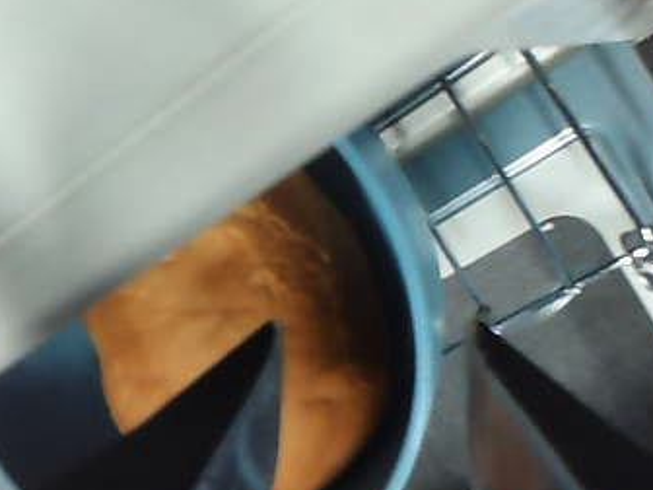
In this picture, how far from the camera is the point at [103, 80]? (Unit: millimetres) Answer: 96 mm
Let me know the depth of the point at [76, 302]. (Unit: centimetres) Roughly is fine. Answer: 11 cm
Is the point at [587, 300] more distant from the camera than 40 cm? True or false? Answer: false
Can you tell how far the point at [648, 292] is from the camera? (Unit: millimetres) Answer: 237 mm
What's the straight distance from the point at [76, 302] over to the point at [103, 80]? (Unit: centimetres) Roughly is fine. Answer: 3 cm
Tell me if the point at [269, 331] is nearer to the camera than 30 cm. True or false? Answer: true
